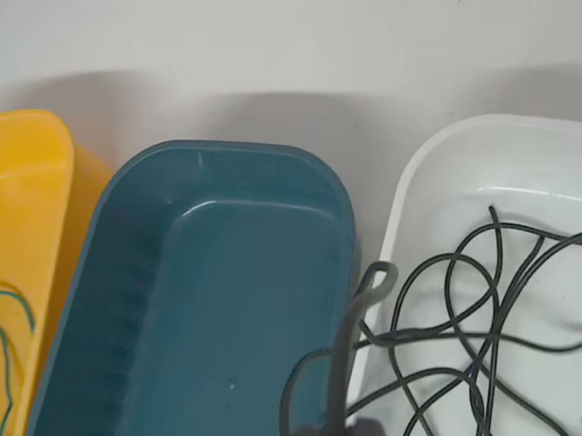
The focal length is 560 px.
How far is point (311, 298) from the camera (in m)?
0.337
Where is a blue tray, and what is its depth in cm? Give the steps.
Pixel: (60, 402)
Edges: (51, 352), (277, 424)
Apparent size = sqrt((277 - 51)^2 + (424 - 352)^2) = 237 px
Physical size: about 13.3 cm
Distance from the camera = focal length * physical size / apparent size = 560 * 13.3 / 237 = 31.4 cm
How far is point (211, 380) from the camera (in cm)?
34.0
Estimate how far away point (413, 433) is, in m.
0.290
